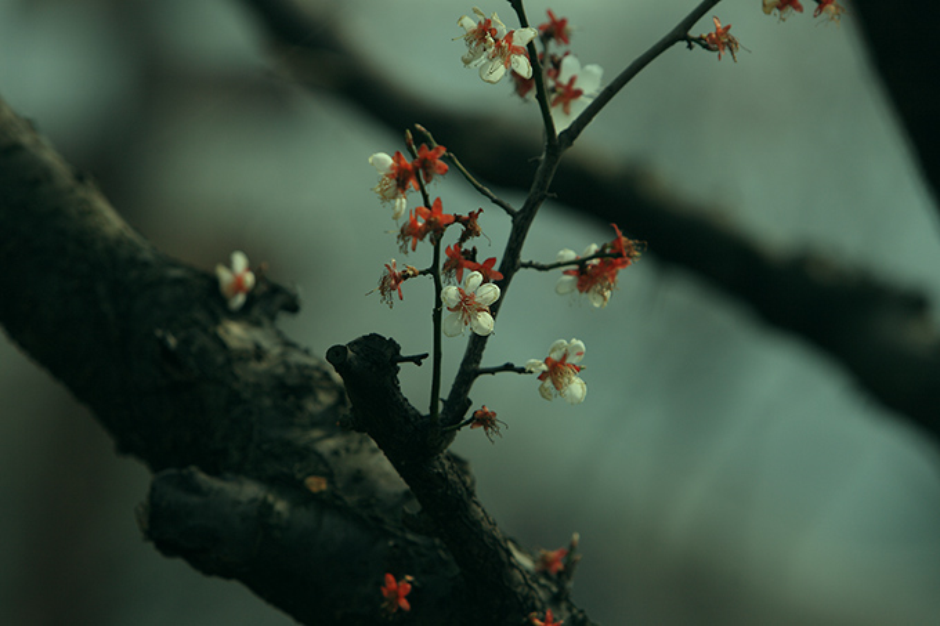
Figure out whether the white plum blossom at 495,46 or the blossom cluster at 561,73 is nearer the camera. white plum blossom
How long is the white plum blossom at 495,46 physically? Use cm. 2.9
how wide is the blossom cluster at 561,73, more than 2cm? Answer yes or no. Yes.
